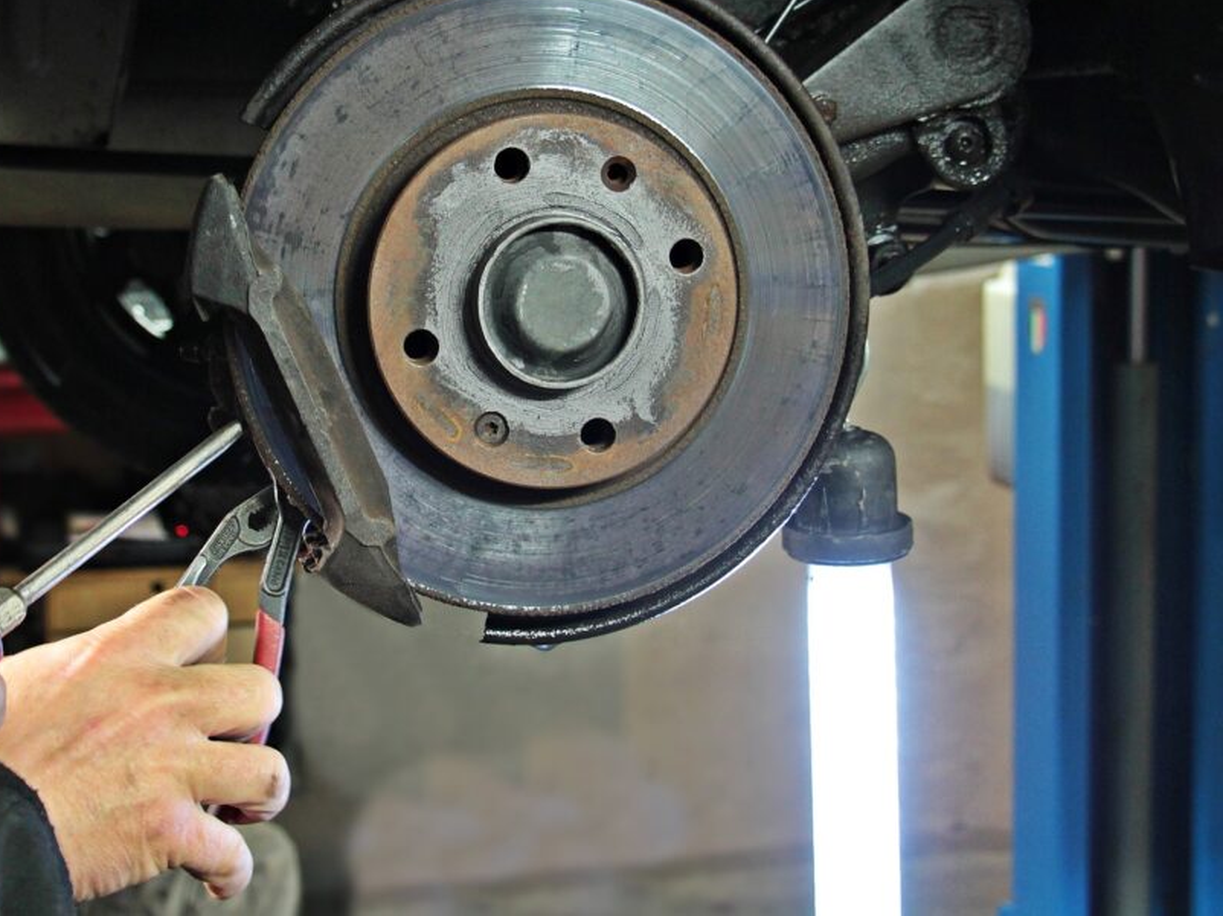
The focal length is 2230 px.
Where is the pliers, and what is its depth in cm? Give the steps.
Pixel: (276, 566)
Opposite edges: (255, 494), (267, 735)
Apparent span = √((267 - 255)² + (735 - 494)²) = 241 px
Actual span ≈ 9.5 cm
Distance = focal length · actual span / apparent span = 2230 · 9.5 / 241 = 87.9 cm
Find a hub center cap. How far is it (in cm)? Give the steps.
Pixel: (555, 305)
Opposite edges: (534, 384), (575, 226)
Apparent span = √((575 - 534)² + (384 - 226)²) = 163 px
Actual span ≈ 6.4 cm
Distance = focal length · actual span / apparent span = 2230 · 6.4 / 163 = 87.6 cm
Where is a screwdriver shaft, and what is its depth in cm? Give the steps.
Pixel: (125, 515)
Opposite edges: (20, 598), (240, 425)
Apparent span = √((240 - 20)² + (598 - 425)²) = 280 px
Actual span ≈ 10.5 cm
Distance = focal length · actual span / apparent span = 2230 · 10.5 / 280 = 83.6 cm
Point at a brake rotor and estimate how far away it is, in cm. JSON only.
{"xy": [568, 285], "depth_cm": 87.5}
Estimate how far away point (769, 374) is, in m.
0.912
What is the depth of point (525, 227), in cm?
87.9
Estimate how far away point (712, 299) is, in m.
0.898
